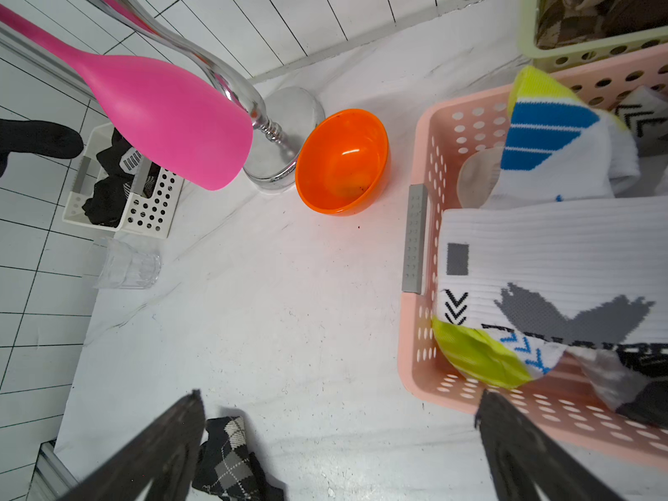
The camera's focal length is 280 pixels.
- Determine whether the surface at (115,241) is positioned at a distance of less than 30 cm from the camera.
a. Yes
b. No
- b.
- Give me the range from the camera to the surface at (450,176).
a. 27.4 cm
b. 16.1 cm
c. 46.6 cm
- a.
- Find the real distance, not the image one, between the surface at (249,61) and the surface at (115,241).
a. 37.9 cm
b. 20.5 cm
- a.
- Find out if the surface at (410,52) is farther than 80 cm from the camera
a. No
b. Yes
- a.
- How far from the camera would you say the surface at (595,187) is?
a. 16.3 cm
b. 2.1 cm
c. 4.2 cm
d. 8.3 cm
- a.
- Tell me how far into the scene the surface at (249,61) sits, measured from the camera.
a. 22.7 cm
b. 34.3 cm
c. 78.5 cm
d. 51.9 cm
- d.
